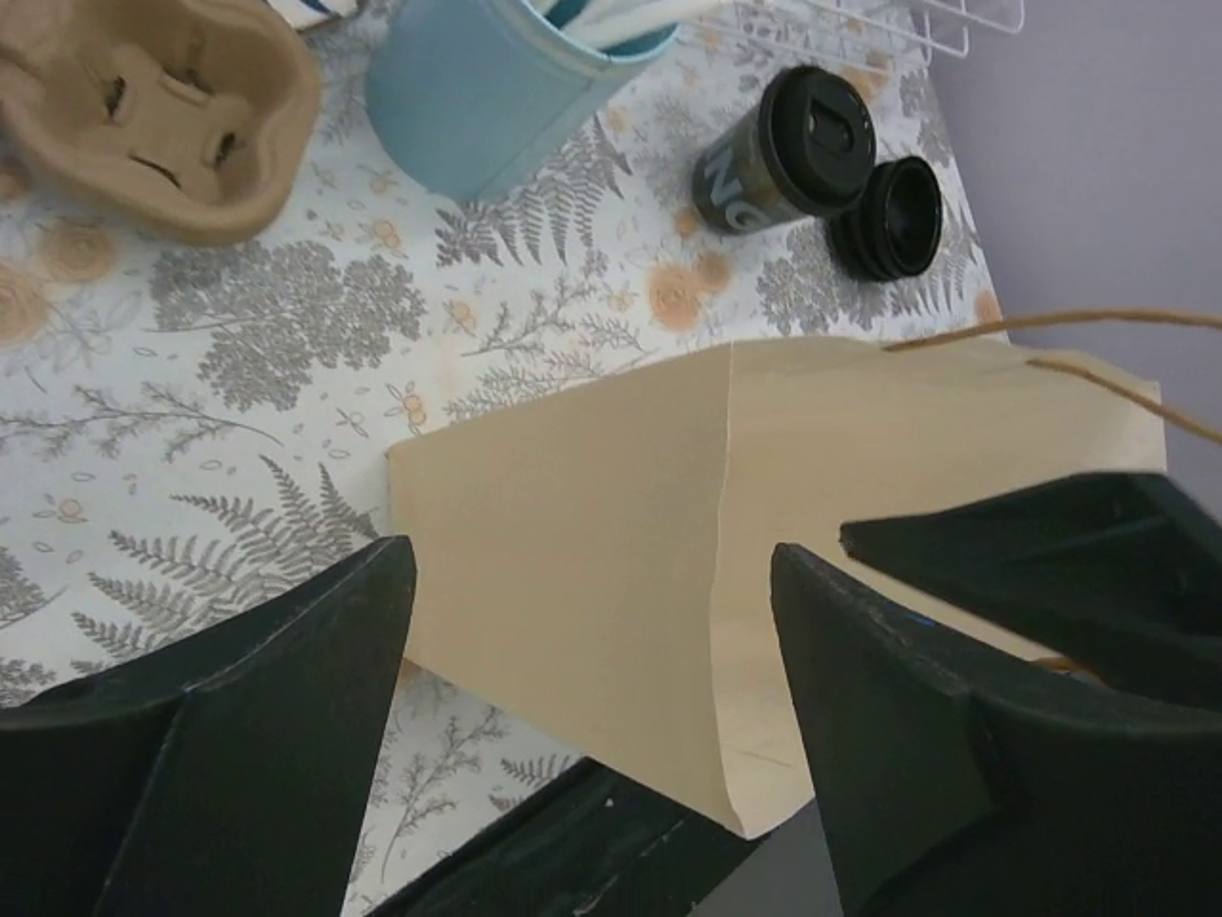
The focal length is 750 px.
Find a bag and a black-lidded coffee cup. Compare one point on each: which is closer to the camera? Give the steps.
Bag: at (596, 526), depth ≈ 22.5 cm
Black-lidded coffee cup: at (795, 161), depth ≈ 43.1 cm
Depths: 22.5 < 43.1
Closer: bag
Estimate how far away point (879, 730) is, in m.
0.09
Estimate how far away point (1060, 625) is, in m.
0.18
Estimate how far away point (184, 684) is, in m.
0.07
